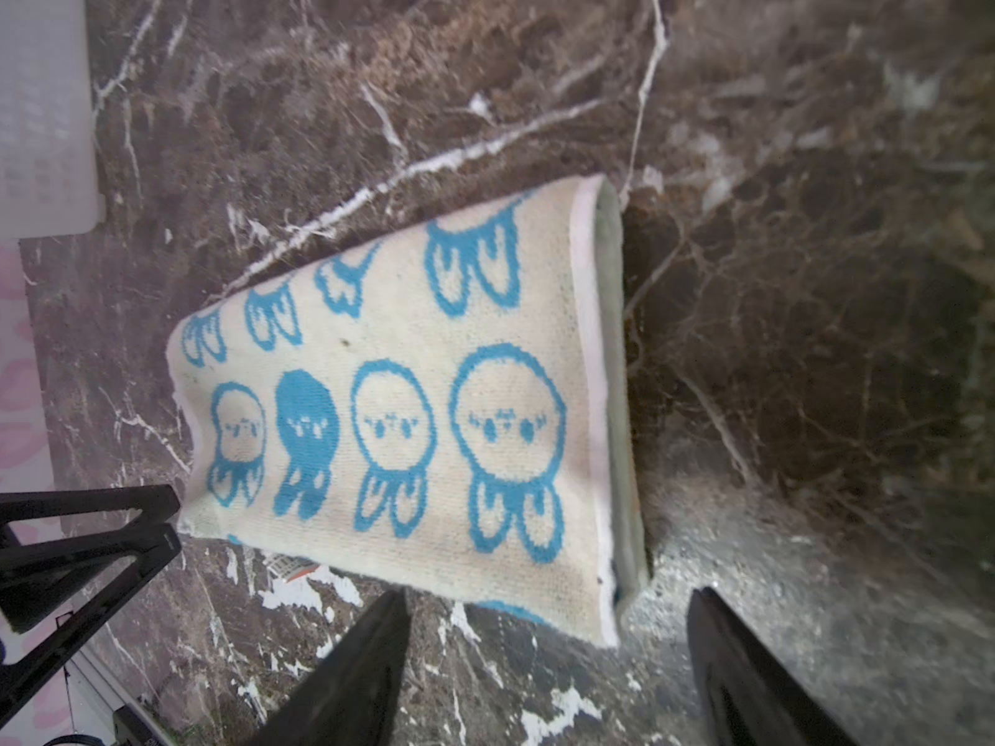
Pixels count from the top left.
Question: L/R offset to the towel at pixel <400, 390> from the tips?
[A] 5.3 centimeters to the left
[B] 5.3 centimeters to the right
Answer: [A] 5.3 centimeters to the left

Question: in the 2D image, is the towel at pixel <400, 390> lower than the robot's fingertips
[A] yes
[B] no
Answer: [B] no

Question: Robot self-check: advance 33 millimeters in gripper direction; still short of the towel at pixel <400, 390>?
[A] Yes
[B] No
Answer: [A] Yes

